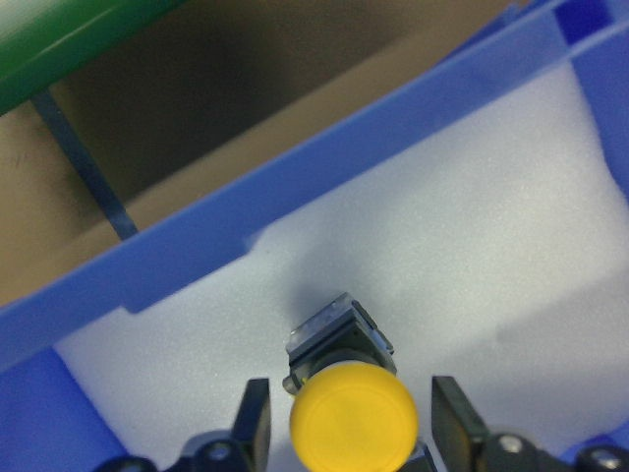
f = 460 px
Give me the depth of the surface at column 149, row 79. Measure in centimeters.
The surface at column 149, row 79 sits about 22.1 cm away.
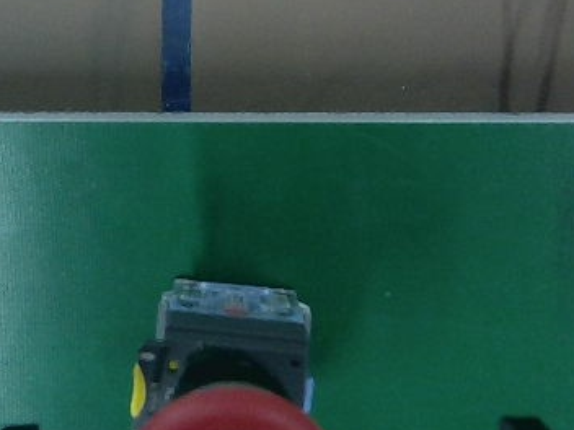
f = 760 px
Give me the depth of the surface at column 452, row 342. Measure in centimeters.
The surface at column 452, row 342 sits about 20.8 cm away.
